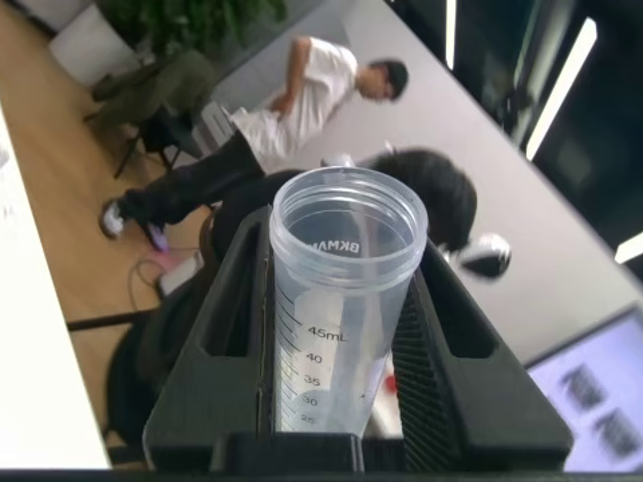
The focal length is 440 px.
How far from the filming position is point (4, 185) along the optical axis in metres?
0.452

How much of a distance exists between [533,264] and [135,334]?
102.81 inches

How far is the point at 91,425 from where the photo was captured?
375 mm

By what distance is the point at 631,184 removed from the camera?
3806 millimetres

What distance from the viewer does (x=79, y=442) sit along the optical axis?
0.353m

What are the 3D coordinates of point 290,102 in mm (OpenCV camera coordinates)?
(-160, -690, 2168)

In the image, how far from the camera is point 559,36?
3.771m

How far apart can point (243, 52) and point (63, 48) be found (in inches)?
45.06

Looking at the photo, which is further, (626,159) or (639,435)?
(626,159)

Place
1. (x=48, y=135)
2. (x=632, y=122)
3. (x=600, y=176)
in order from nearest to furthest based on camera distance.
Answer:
(x=48, y=135), (x=632, y=122), (x=600, y=176)

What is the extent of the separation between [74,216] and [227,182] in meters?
0.729

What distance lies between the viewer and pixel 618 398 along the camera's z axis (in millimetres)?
2356

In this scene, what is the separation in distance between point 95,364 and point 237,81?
2414 mm

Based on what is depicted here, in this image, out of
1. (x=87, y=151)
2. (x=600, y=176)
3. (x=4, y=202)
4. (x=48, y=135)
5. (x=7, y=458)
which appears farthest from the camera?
(x=600, y=176)

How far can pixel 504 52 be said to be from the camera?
4.296 meters

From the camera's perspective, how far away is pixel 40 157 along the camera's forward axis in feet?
6.108

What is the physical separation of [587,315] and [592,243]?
1.537ft

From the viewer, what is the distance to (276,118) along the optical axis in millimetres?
2195

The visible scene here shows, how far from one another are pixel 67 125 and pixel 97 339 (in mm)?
1352

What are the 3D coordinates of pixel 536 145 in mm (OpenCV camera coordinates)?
(1998, -892, 4170)

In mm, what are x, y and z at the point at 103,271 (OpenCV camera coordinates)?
(-924, 128, 1786)

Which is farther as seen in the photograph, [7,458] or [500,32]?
[500,32]

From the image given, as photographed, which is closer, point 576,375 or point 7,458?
point 7,458
